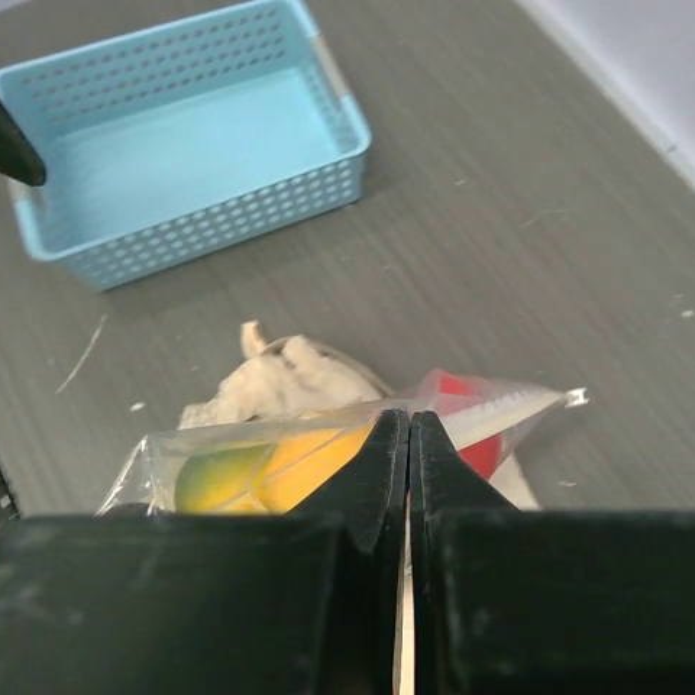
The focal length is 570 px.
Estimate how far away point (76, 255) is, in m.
0.457
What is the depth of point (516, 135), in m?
0.613
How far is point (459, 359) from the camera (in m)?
0.523
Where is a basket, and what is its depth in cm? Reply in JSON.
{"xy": [191, 136], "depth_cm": 59.1}
